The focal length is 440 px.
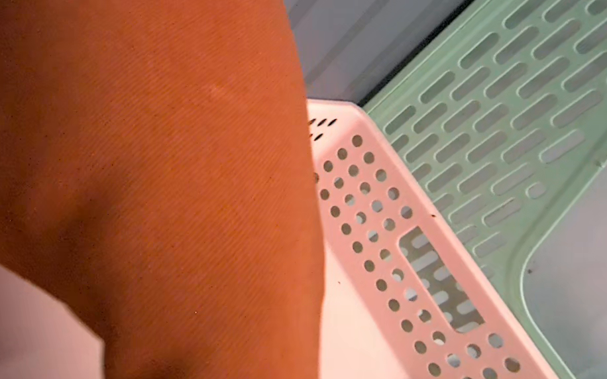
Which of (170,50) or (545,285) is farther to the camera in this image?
(545,285)

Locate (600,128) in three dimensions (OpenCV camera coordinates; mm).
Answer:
(162, -34, 279)

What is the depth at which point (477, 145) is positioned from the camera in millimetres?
315

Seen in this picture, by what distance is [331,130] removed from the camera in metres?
0.329

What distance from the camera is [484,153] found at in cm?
31.4

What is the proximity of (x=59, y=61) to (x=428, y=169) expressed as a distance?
11.62 inches

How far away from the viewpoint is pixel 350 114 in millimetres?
326

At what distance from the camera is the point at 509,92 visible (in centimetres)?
30.0

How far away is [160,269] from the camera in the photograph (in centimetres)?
6.2

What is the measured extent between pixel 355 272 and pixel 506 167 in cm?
12.0

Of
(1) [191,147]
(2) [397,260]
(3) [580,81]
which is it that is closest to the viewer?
(1) [191,147]

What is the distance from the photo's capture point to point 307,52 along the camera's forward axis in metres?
0.243

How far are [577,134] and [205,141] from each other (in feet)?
0.911

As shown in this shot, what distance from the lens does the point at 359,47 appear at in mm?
274

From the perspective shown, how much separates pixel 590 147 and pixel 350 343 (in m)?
0.179

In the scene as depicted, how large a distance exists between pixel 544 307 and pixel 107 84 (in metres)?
0.332

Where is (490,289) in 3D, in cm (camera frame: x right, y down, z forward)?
(11.3, 5.7, 31.1)

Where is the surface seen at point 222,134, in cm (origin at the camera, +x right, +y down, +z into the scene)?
(-1.3, -0.8, 6.8)

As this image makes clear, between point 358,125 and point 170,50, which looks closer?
point 170,50

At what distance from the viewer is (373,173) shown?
1.081 feet

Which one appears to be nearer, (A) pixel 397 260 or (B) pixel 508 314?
(B) pixel 508 314

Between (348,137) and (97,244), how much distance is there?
0.919 ft

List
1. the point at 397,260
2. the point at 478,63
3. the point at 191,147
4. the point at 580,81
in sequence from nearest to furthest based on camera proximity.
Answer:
1. the point at 191,147
2. the point at 580,81
3. the point at 478,63
4. the point at 397,260
